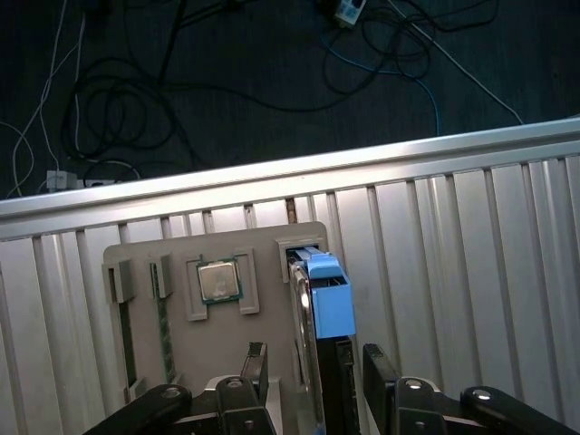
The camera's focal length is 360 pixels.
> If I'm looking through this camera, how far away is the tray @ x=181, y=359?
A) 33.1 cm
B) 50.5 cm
A)
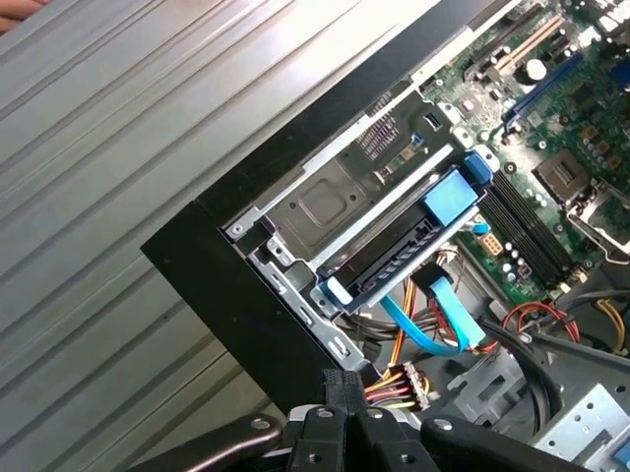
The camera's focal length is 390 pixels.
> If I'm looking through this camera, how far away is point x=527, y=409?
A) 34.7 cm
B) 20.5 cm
A)
